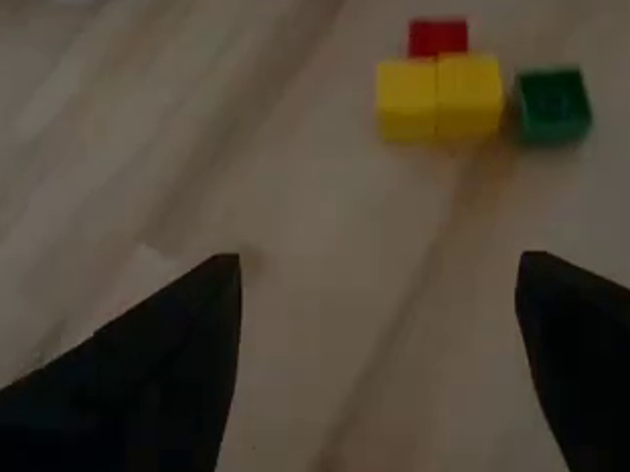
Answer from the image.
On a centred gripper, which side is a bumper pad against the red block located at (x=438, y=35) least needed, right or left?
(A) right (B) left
B
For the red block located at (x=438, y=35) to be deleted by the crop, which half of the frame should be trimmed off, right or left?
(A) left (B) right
B
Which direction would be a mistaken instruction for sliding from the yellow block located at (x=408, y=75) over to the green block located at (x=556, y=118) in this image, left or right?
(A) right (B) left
B
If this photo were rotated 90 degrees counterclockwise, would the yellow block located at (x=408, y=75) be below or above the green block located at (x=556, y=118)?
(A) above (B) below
B
